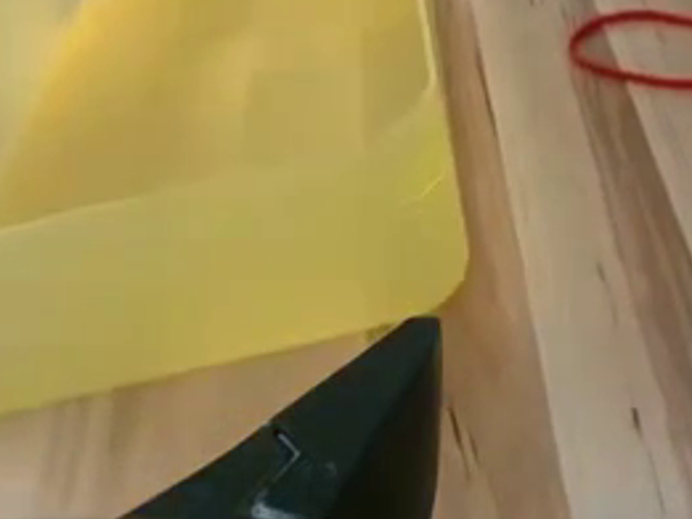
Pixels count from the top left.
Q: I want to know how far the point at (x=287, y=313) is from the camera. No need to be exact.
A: It's 9 inches away.
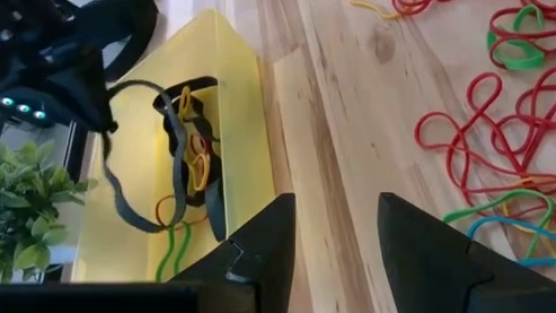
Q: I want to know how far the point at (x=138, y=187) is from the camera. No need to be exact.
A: It's 16 inches away.
